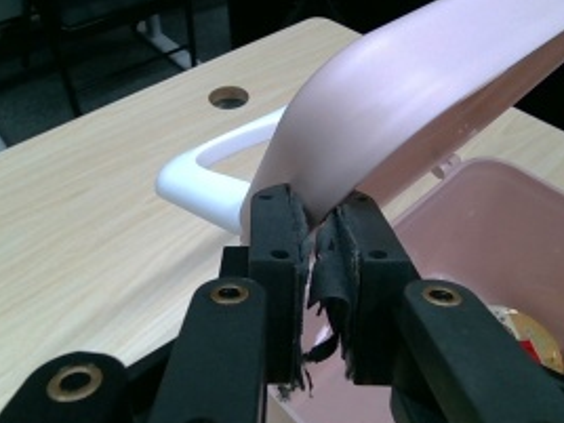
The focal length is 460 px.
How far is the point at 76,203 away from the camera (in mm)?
437

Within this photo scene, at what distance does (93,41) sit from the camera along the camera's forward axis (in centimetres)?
189.4

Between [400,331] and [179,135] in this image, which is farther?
[179,135]

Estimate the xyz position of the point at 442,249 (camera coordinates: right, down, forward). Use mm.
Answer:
(126, 29, 360)

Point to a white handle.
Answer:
(198, 175)

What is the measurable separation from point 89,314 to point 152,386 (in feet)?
1.06

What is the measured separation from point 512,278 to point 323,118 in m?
0.31

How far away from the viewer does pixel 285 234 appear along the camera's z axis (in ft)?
0.28

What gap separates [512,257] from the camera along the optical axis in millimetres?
332

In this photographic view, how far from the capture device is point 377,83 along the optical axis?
0.281 ft

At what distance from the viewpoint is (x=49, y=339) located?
1.123ft

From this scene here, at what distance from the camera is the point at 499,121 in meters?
0.54

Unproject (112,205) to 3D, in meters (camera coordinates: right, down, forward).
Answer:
(-0.164, -0.006, 0.437)

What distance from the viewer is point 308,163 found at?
0.322 ft

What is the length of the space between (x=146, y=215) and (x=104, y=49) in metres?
1.68

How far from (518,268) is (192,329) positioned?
0.33 meters

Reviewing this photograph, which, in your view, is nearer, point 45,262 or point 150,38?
point 45,262

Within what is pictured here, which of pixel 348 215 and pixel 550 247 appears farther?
pixel 550 247
